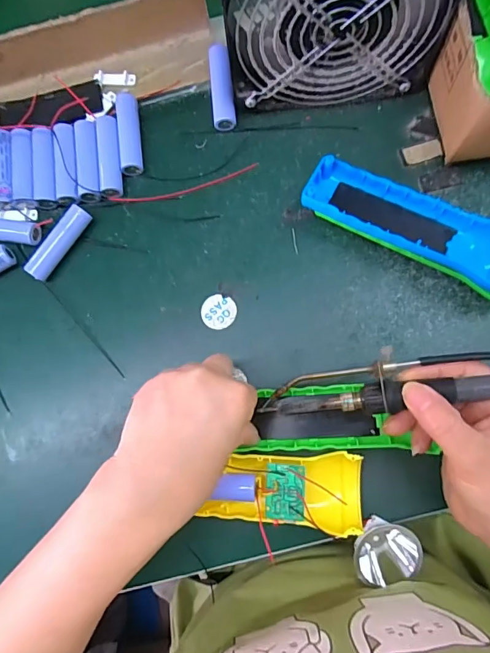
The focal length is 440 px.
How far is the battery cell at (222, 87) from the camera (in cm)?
35.7
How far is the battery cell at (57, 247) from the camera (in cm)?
34.9
